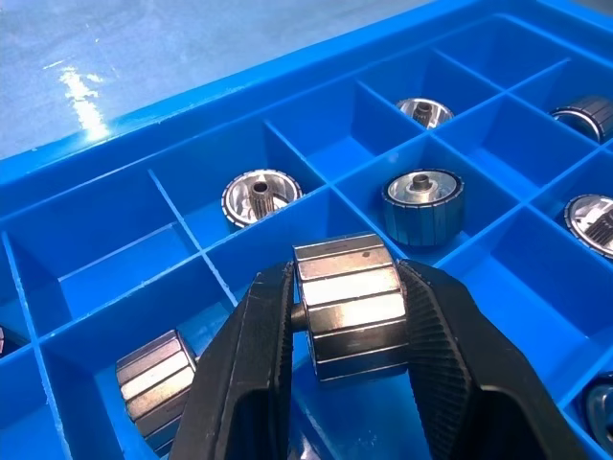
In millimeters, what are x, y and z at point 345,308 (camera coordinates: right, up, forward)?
(10, -17, 86)

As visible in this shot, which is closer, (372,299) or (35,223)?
(372,299)

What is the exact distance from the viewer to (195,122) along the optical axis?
5.92 inches

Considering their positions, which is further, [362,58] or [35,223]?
[362,58]

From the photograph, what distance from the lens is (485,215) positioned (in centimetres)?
15.9

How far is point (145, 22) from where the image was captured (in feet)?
1.054

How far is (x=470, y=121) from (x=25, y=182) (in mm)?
184

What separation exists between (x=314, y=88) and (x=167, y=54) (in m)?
0.178

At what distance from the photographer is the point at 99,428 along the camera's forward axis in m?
0.118

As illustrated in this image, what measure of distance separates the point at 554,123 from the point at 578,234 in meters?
0.053

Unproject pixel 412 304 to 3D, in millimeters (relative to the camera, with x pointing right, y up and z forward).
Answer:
(24, -16, 85)

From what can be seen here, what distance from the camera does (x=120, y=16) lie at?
0.329 meters

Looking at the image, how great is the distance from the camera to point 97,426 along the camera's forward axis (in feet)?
0.386

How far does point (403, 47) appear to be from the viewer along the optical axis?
0.186m

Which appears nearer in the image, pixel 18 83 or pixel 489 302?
pixel 489 302

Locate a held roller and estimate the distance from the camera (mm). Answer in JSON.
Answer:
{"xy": [349, 306], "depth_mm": 86}

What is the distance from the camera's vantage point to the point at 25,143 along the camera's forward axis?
232 millimetres

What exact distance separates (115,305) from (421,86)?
0.187 m
